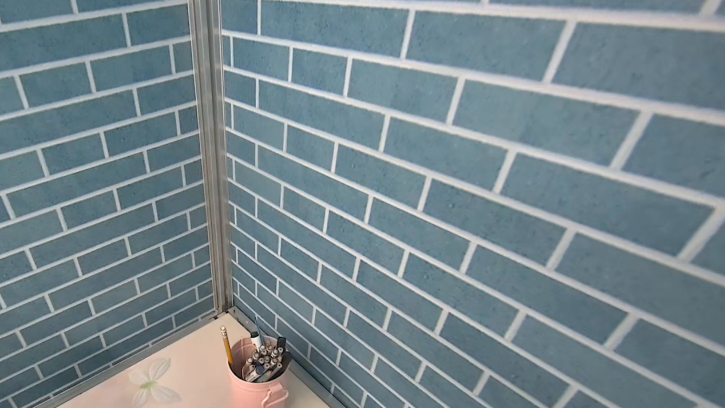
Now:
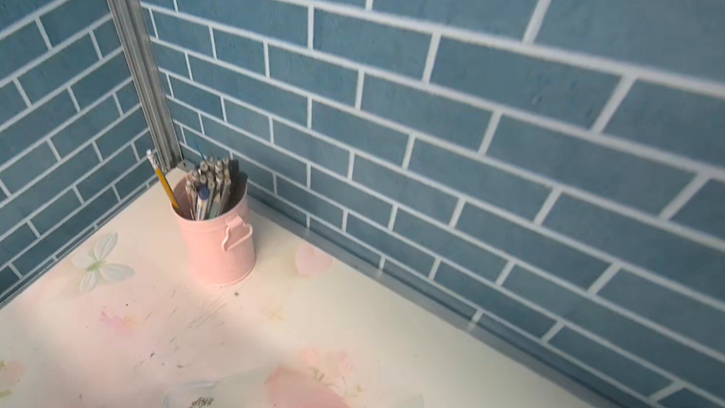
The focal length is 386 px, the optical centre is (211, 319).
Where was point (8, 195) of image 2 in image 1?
[93, 314]
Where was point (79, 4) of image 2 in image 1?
[183, 195]
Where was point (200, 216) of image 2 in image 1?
[250, 379]
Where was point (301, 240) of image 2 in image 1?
[325, 405]
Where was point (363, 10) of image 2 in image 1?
[395, 275]
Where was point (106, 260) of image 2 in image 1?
[157, 382]
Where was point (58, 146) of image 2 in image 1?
[141, 284]
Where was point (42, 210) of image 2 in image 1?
[114, 328]
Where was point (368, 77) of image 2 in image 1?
[395, 314]
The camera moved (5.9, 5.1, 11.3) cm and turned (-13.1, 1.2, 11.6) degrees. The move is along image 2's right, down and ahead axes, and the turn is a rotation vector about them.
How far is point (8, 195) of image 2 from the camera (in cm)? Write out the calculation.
Match in image 1: (93, 314)
Lens distortion: small, but non-square pixels can throw off triangulation
Estimated depth ~ 57.9 cm
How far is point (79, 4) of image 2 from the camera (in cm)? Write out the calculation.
Match in image 1: (183, 195)
Lens distortion: small, but non-square pixels can throw off triangulation
Estimated depth ~ 51.8 cm
